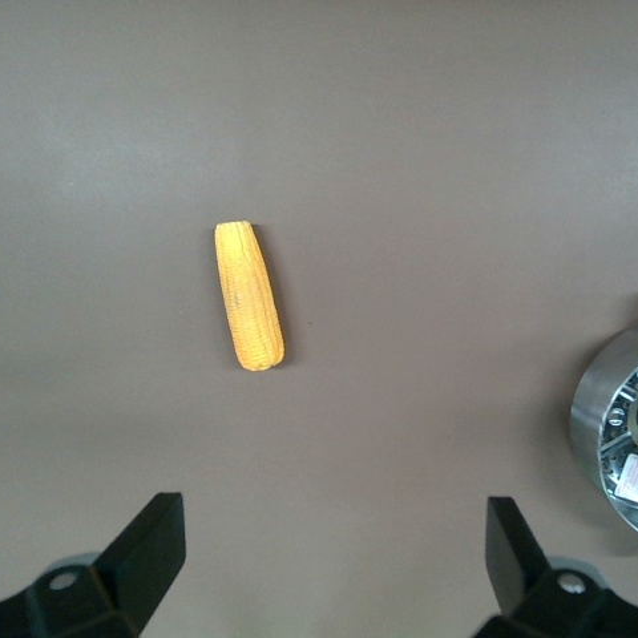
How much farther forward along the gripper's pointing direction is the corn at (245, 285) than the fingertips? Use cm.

35.6

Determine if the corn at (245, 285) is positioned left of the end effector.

yes

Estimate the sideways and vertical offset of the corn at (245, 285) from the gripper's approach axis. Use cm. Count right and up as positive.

[-11.4, 5.5]

